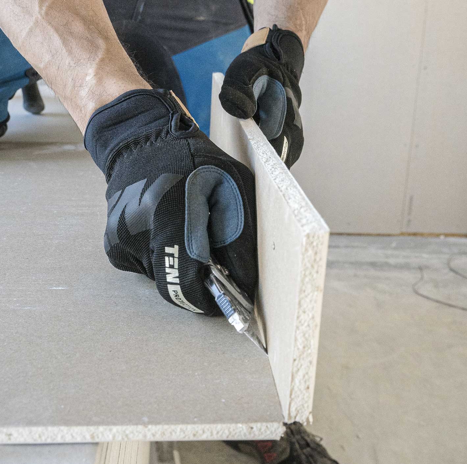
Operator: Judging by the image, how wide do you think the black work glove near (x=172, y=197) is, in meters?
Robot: 0.113 meters
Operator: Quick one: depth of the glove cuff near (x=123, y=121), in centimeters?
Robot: 57.8 centimeters
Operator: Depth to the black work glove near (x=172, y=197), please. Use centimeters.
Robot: 50.5 centimeters
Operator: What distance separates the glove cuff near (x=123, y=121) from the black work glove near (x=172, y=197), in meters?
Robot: 0.109 meters
